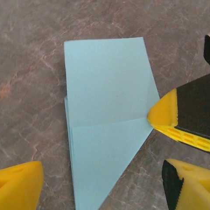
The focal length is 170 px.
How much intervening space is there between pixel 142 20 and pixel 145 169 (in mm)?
268

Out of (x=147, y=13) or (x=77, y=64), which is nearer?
(x=77, y=64)

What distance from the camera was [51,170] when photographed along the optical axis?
0.170 m

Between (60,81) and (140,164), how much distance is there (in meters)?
0.140

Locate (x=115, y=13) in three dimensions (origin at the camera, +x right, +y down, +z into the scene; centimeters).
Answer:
(1.8, -16.6, 31.1)

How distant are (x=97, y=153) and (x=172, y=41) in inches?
10.67

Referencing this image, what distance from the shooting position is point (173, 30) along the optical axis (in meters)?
0.348

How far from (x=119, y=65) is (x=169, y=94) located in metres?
0.082

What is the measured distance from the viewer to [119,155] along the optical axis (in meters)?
0.171

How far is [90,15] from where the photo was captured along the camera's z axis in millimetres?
286

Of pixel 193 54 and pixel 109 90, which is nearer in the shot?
pixel 109 90

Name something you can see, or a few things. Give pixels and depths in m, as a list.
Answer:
- paper (106, 100): 0.189 m

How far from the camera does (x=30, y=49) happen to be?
221 mm

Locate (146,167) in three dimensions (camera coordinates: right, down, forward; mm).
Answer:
(49, 74, 205)

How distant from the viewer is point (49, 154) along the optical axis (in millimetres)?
176

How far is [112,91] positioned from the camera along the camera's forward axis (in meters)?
0.195

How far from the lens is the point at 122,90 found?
19.9cm

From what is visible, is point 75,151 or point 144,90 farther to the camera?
point 144,90
